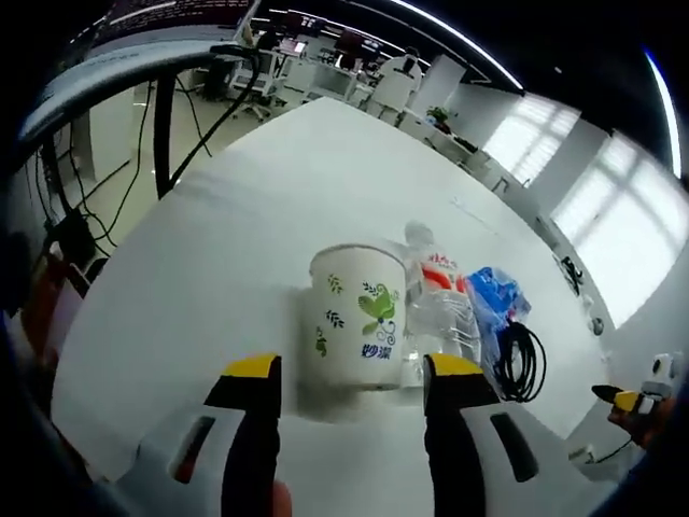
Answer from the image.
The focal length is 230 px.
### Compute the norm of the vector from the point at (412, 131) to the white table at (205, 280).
330.1 centimetres

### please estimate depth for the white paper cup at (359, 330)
11.2 centimetres

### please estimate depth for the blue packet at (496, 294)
25.5 centimetres

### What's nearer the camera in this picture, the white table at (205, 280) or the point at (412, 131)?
the white table at (205, 280)

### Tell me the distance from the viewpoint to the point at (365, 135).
58.9 centimetres

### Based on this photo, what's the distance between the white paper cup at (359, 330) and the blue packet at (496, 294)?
23.6 centimetres

